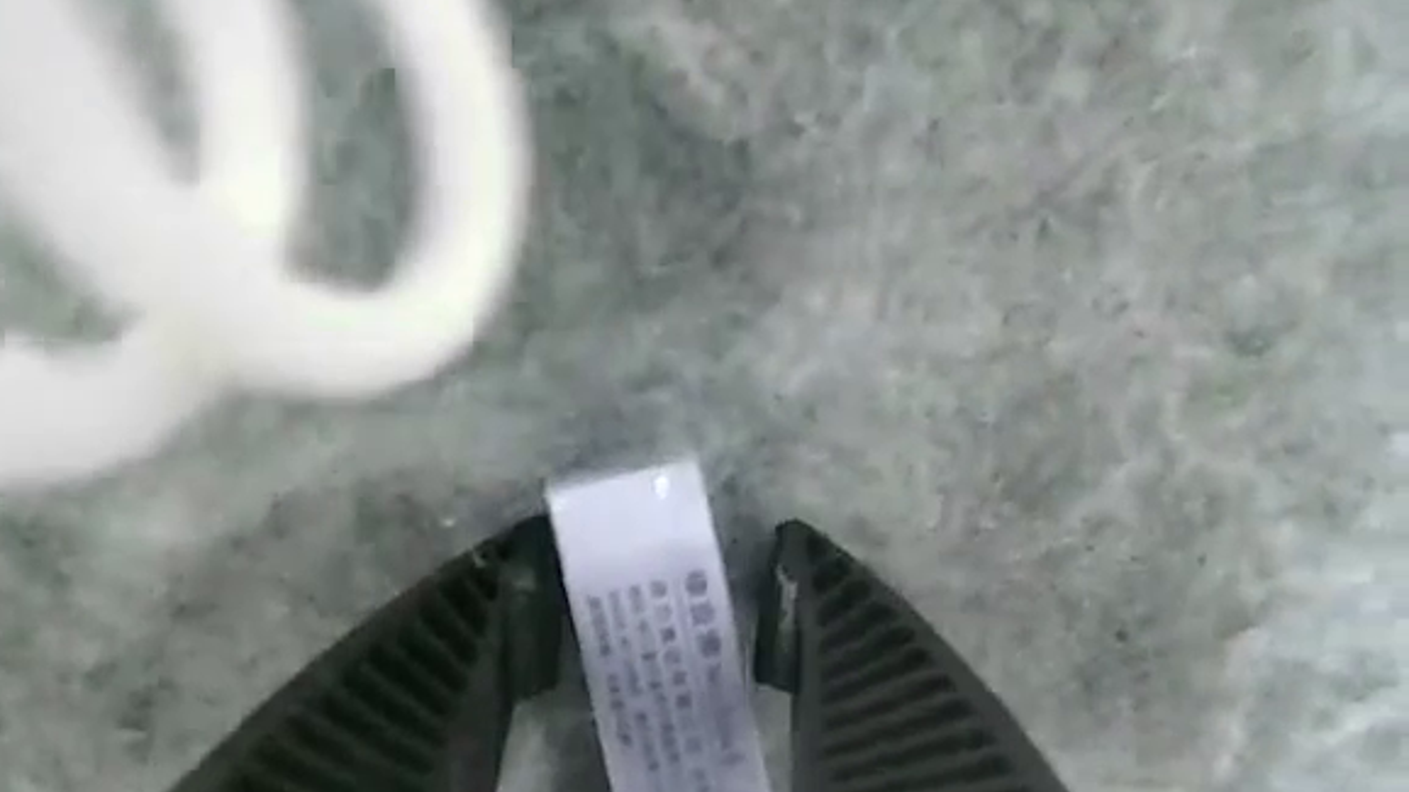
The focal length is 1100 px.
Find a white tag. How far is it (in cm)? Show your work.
Location: (666, 700)
Edge pixels: (601, 739), (751, 707)
Span in pixels = √((751 - 601)² + (739 - 707)²) = 153 px
Real span ≈ 1.5 cm
Distance from the camera = focal length · real span / span in pixels = 1100 · 1.5 / 153 = 10.8 cm
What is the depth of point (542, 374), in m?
0.120
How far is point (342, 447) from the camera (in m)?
0.118
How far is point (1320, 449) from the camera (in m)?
0.130
